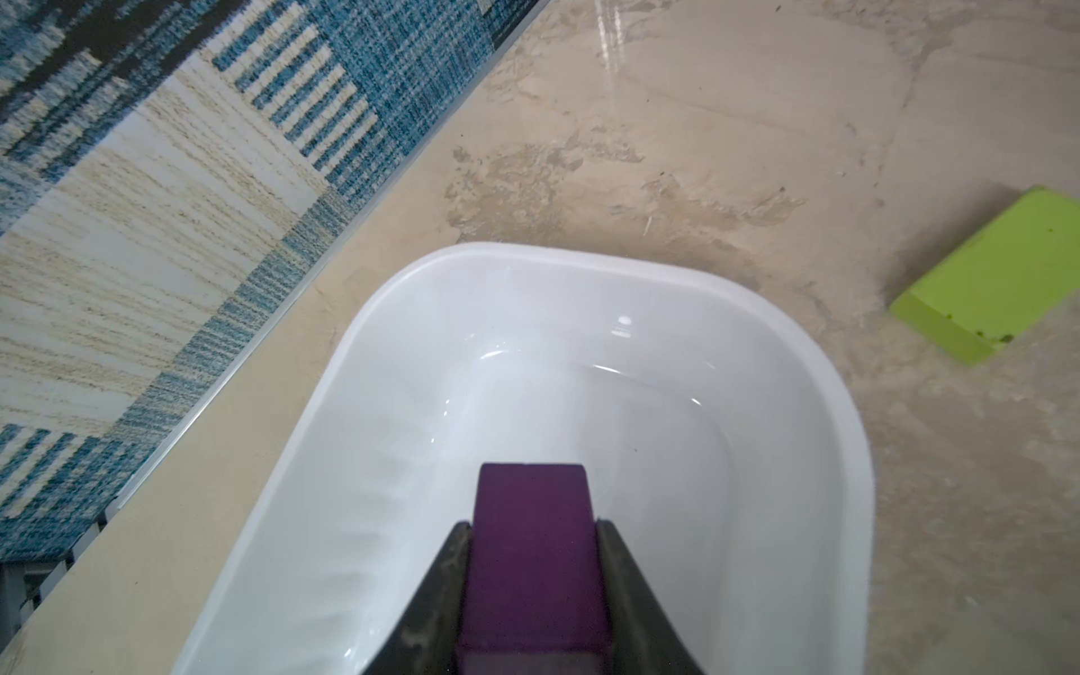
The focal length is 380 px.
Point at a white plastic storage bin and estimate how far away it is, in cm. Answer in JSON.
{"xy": [444, 275], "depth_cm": 15.1}
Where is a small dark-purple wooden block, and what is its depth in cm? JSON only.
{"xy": [529, 554], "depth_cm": 8.4}
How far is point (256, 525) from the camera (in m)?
0.13
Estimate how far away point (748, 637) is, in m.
0.13
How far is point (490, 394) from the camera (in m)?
0.19
